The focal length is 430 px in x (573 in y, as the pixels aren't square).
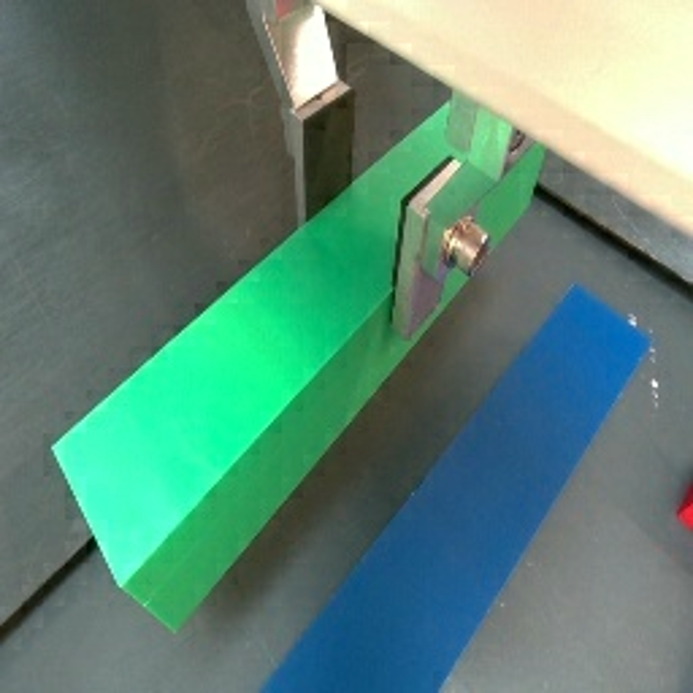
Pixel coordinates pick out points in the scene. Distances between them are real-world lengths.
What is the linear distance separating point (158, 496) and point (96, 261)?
0.111m

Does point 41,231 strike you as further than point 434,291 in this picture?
Yes

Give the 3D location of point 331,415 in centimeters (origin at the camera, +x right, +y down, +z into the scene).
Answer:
(-0.2, 1.5, 13.2)

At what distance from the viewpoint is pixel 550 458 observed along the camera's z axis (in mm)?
158

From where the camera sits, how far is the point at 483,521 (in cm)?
14.8

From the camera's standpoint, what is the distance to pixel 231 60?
202 millimetres

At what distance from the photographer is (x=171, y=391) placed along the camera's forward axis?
0.363 ft

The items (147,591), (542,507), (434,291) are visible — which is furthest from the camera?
(542,507)

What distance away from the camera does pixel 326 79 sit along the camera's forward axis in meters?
0.130

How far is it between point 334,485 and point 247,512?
82 mm

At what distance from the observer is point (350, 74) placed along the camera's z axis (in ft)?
0.770

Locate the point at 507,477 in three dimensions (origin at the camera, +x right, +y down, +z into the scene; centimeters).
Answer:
(6.2, 3.5, 15.5)

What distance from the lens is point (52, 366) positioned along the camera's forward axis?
168mm

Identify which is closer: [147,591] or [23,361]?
[147,591]

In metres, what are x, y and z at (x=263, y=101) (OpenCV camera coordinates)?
(-0.037, -0.093, 0.211)

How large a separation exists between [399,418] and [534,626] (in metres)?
0.086

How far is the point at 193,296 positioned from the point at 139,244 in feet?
0.091

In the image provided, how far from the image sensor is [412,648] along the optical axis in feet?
0.425

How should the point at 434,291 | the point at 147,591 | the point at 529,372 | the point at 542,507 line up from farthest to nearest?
the point at 529,372, the point at 542,507, the point at 434,291, the point at 147,591

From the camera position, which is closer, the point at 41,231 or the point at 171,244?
the point at 41,231

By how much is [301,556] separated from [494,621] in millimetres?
80

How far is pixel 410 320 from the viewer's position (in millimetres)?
127

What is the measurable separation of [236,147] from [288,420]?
0.132 m
